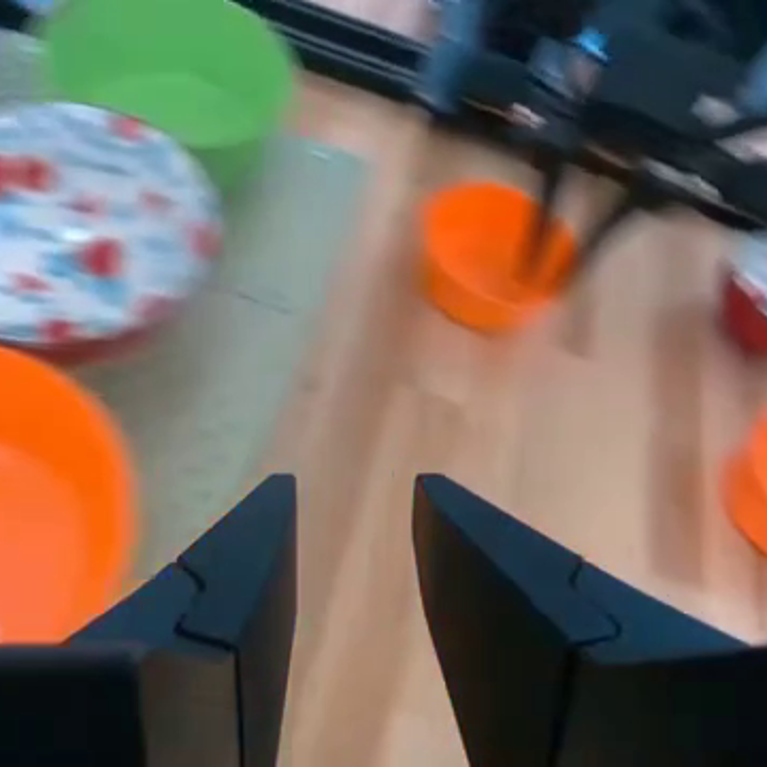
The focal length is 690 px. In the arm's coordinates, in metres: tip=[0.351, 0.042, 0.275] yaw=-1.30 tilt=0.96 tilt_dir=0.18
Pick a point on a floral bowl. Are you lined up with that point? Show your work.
Floral bowl: at (37, 214)
Going straight down, the gripper lands at: (248, 751)
Gap right in the image: about -0.109 m
Gap up in the image: about 0.185 m
Image right, in the arm's axes = (cos(yaw), sin(yaw)) = (cos(-1.30), sin(-1.30)) = (0.267, -0.964)
Image up, in the arm's axes = (-sin(yaw), cos(yaw)) = (0.964, 0.267)
Move = gap right * image right + gap up * image up = -0.109 * (0.267, -0.964) + 0.185 * (0.964, 0.267) = (0.149, 0.154) m
Target = tip + move = (0.351, 0.042) + (0.149, 0.154) = (0.500, 0.196) m
Distance to move = sqrt(0.149^2 + 0.154^2) = 0.214 m
Lined up (within 0.02 m)? 0.214 >= 0.02, so no
